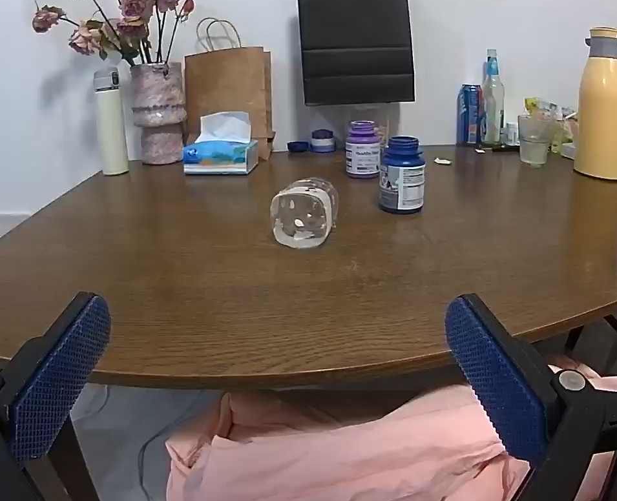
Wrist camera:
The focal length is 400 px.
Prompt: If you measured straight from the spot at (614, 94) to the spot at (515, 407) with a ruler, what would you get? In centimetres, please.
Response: 82.2 centimetres.

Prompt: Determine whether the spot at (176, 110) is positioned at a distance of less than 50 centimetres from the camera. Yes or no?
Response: No.

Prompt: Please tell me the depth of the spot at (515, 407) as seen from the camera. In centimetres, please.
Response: 7.4 centimetres.

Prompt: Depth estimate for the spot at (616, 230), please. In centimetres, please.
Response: 43.0 centimetres.

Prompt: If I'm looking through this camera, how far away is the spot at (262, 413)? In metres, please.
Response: 0.384 metres.

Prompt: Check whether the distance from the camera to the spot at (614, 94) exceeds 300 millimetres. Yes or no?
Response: Yes.

